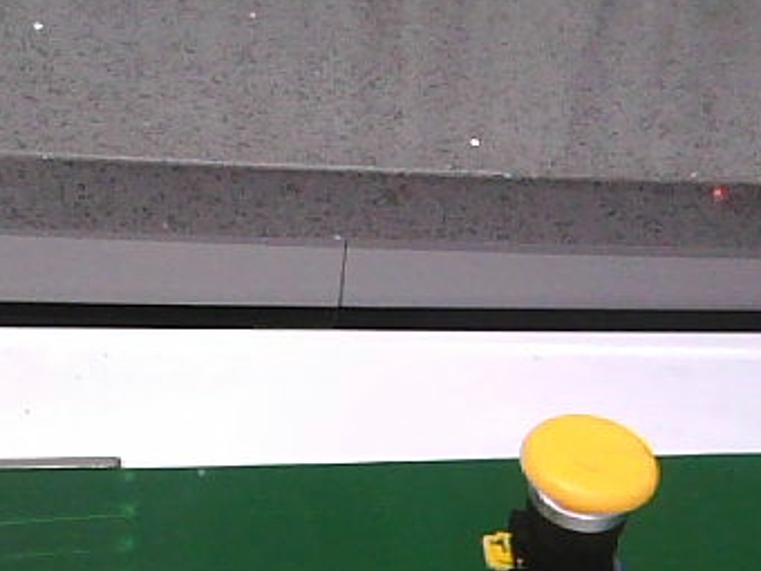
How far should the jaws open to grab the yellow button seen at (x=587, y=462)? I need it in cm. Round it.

The yellow button seen at (x=587, y=462): about 4 cm.

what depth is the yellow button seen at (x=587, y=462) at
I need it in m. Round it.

0.31 m, roughly.

